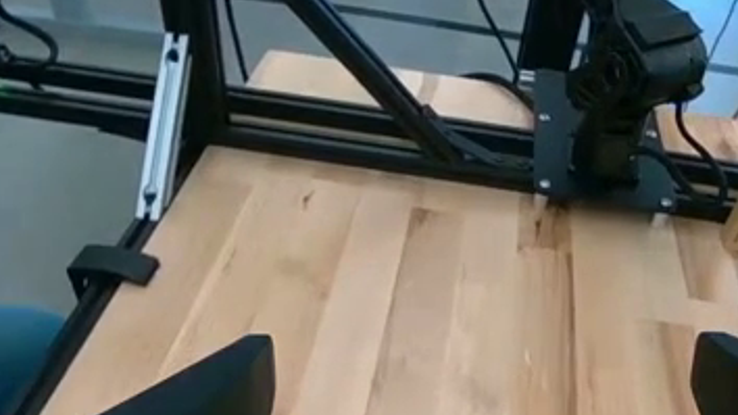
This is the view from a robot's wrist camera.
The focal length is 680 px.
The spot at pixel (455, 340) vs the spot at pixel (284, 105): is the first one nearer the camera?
Yes
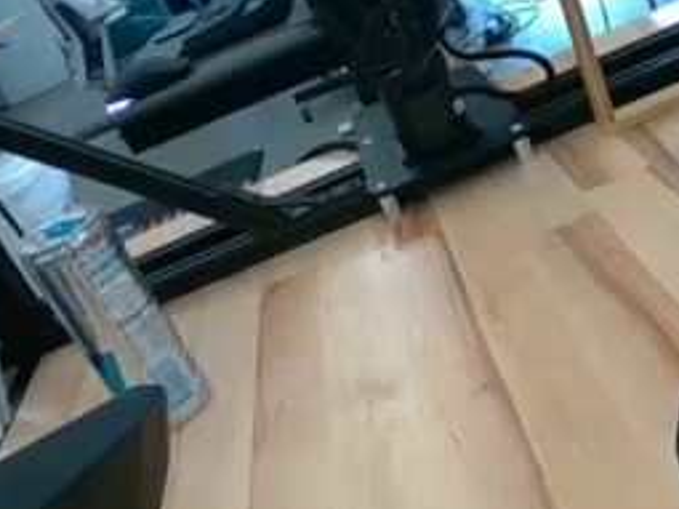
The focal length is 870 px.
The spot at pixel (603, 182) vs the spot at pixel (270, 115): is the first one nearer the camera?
Yes
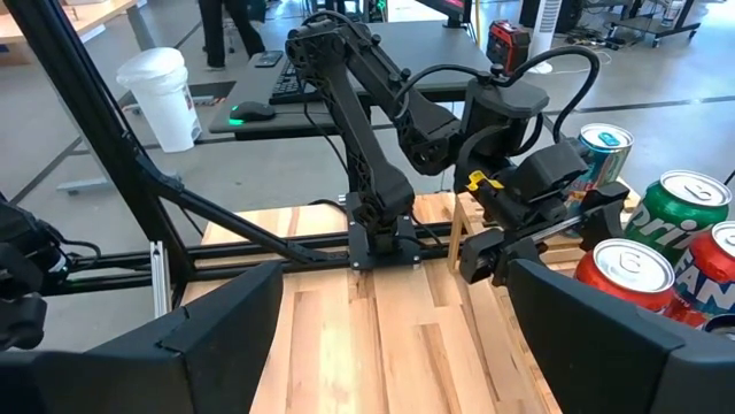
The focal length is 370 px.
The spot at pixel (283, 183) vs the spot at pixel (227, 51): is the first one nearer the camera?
Yes
